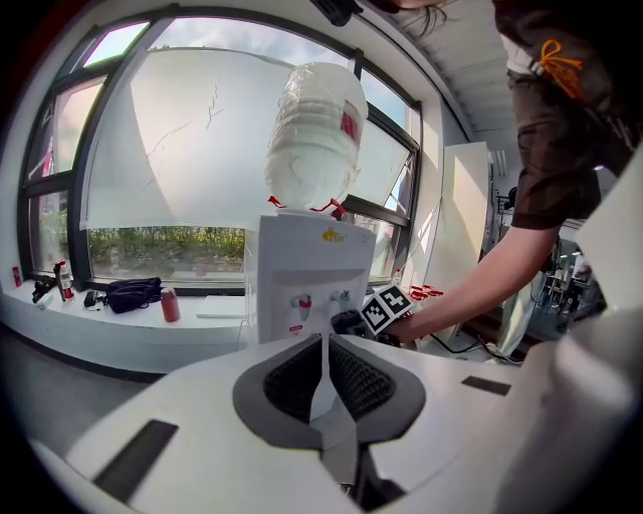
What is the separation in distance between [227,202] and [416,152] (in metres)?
1.809

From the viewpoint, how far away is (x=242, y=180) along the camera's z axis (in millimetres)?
738

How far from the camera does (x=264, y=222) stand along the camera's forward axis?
0.775 feet

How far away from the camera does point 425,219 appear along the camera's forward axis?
1.290m

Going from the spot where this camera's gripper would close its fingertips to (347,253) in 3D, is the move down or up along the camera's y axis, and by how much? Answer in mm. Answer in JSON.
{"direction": "up", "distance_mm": 69}

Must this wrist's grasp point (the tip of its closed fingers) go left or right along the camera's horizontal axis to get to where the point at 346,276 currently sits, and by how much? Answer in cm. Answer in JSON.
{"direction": "right", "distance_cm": 4.6}

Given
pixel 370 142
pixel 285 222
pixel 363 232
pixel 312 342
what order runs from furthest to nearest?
pixel 370 142
pixel 363 232
pixel 285 222
pixel 312 342

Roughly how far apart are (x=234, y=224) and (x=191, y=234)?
0.925 ft

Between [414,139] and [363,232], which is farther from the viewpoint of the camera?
[414,139]

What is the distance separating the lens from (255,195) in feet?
2.609

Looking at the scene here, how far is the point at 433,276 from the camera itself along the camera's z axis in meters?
1.221

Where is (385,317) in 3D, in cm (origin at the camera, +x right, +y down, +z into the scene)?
(11.8, 11.1, 27.2)

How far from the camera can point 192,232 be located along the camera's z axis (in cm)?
72.4

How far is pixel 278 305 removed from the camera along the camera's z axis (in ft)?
0.950

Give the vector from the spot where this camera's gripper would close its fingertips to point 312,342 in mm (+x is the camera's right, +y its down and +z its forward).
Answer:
(-15, 2, -16)

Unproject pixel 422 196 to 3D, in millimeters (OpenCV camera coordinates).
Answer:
(989, -646, 1306)

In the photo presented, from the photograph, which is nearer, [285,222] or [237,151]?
[285,222]

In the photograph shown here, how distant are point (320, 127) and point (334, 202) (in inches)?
6.97

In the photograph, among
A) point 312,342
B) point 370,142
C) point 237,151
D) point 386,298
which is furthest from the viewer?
point 370,142

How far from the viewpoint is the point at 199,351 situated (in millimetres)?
487

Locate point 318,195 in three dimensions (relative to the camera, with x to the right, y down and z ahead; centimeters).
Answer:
(-1.2, -15.4, 34.1)

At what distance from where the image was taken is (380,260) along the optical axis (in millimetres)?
1622

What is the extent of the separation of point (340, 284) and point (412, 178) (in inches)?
62.72

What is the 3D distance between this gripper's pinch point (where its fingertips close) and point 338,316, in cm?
31.3

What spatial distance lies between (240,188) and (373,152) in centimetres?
106.7

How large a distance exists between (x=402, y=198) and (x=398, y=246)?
1.721 ft
